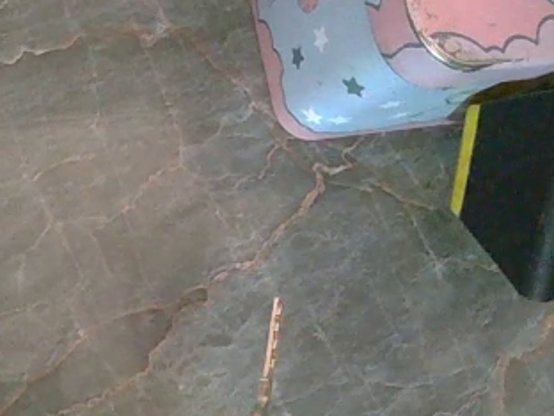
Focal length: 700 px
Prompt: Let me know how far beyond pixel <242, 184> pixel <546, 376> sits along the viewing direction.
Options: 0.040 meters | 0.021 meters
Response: 0.040 meters

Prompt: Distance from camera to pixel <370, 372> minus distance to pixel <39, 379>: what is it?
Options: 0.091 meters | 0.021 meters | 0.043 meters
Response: 0.043 meters

